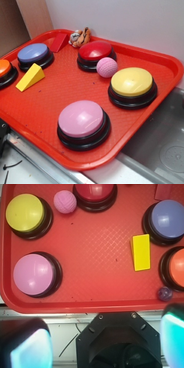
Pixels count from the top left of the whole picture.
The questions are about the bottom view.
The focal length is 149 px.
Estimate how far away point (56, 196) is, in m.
0.26
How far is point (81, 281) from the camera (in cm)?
28.3
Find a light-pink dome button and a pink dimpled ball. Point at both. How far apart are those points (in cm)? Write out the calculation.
Light-pink dome button: at (35, 274), depth: about 24.3 cm
Pink dimpled ball: at (65, 201), depth: about 25.9 cm
Difference across the image: about 13.6 cm
Depth difference = 25.9 - 24.3 = 1.6 cm
Total distance = sqrt(difference across the image^2 + depth difference^2) = sqrt(13.6^2 + 1.6^2) = 13.7 cm
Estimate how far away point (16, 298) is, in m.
0.27
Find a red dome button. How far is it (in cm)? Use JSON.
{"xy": [94, 185], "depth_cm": 25.8}
